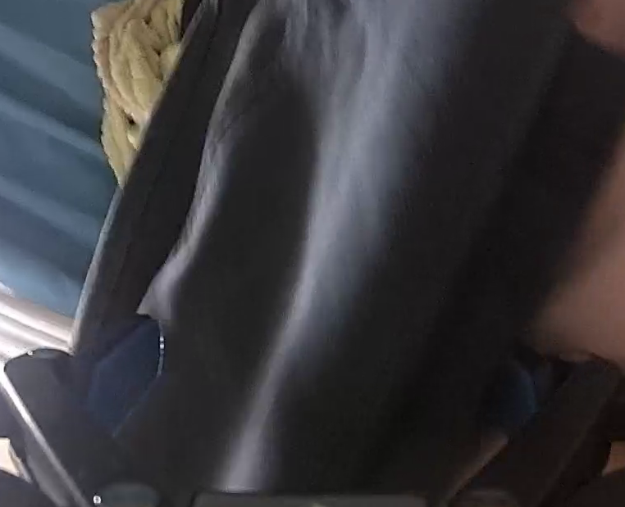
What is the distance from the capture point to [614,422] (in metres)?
0.08

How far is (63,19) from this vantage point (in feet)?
3.95

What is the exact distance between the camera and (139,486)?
0.06 meters

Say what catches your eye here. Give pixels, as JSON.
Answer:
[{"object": "garment", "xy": [405, 109]}]

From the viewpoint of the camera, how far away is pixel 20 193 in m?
1.31

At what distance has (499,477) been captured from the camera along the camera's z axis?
6.4 cm

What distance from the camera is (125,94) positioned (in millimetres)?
1010

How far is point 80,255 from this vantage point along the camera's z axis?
54.63 inches

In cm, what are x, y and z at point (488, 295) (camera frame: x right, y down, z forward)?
(2.8, 0.7, 9.5)

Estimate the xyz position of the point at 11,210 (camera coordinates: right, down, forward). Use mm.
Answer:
(-706, -86, 1315)

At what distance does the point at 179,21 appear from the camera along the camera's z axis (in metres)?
0.96
